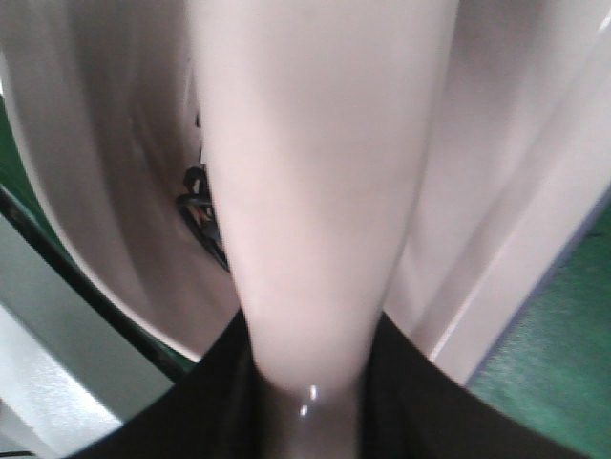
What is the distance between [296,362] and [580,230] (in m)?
0.128

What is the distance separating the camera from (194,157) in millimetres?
180

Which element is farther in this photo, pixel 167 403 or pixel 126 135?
pixel 126 135

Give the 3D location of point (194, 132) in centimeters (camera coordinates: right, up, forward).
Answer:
(-4.2, 3.0, 17.8)

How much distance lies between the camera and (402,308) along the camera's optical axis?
197 millimetres

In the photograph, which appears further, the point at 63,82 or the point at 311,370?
the point at 63,82

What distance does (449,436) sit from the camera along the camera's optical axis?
0.204 feet

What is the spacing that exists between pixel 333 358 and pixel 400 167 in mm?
37

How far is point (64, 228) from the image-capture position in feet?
0.489

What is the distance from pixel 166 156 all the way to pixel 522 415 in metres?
0.180

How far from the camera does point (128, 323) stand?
0.733 feet

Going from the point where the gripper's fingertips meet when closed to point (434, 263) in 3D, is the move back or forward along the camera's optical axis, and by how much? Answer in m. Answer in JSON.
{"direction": "forward", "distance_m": 0.066}

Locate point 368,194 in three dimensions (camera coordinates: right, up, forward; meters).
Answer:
(0.011, 0.003, 0.080)

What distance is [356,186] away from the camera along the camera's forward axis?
0.079 m

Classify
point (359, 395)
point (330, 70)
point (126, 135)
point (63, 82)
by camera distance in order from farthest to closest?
point (126, 135) → point (63, 82) → point (359, 395) → point (330, 70)

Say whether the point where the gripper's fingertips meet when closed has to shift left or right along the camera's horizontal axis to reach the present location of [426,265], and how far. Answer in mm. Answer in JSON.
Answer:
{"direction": "right", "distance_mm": 48}

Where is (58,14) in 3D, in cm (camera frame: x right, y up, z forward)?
(-7.2, 5.7, 13.8)

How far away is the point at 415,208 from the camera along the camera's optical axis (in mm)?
182

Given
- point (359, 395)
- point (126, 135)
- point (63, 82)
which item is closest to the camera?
point (359, 395)

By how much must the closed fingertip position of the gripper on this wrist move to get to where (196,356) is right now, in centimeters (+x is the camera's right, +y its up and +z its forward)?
(-3.8, -1.9, 4.2)

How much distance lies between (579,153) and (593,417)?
0.110 m

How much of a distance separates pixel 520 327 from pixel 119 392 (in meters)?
0.169

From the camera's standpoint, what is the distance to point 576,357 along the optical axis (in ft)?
0.604

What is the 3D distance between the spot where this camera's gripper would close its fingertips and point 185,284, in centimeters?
6.8

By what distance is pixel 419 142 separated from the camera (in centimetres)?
8.1

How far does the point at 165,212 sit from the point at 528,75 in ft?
0.441

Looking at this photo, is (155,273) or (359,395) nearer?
(359,395)
